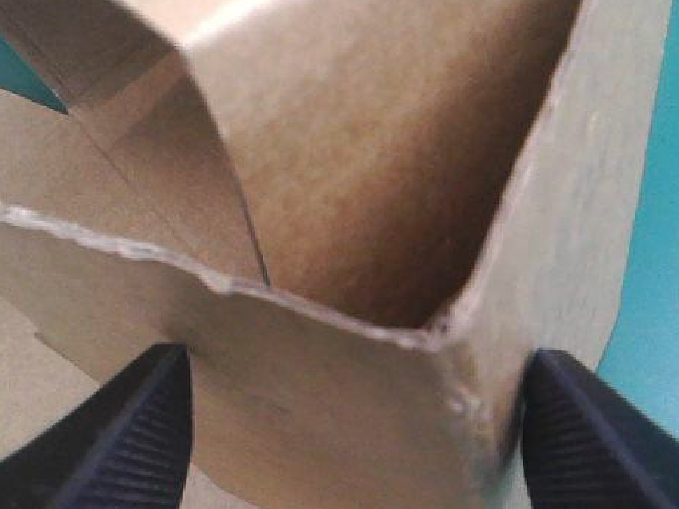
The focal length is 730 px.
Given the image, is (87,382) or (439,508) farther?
(87,382)

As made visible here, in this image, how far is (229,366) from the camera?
12.3cm

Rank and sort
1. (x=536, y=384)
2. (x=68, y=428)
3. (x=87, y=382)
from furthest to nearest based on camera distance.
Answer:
(x=87, y=382)
(x=536, y=384)
(x=68, y=428)

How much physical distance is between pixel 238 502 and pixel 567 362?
17.2 centimetres

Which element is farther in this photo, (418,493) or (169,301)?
(418,493)

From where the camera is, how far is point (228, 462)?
0.211 meters

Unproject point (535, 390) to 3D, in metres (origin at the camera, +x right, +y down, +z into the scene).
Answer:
(0.030, 0.021, 0.115)

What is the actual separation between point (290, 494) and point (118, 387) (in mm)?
116

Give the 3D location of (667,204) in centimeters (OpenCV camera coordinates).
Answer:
(11.9, -1.8, 26.3)

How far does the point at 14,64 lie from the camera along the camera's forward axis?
41.1 cm

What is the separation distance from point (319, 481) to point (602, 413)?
0.297ft

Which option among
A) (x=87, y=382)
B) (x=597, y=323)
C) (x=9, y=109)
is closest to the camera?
(x=597, y=323)

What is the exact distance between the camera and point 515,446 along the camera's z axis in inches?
4.96

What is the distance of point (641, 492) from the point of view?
3.18 inches

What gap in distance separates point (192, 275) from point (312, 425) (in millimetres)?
47

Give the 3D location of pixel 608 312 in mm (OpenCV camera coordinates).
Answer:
(83, 18, 227)

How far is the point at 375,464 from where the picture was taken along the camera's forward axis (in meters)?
0.132

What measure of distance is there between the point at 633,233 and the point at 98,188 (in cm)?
23.7

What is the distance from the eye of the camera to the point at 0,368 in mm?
321

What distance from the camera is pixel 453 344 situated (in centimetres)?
8.1

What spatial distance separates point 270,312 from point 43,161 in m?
0.311

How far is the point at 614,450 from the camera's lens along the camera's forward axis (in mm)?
89

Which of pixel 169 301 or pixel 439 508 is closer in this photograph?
pixel 169 301
